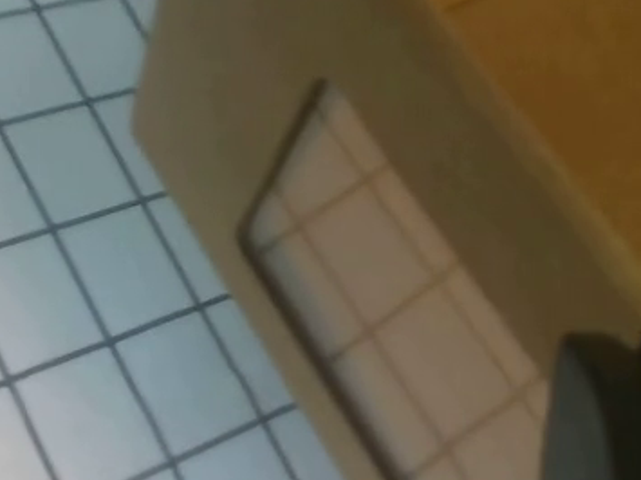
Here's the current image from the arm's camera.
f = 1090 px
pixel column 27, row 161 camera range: 40.6 centimeters
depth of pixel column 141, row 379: 38.1 centimeters
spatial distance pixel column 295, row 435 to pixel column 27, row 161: 14.3 centimeters
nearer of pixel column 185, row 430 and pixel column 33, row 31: pixel column 185, row 430
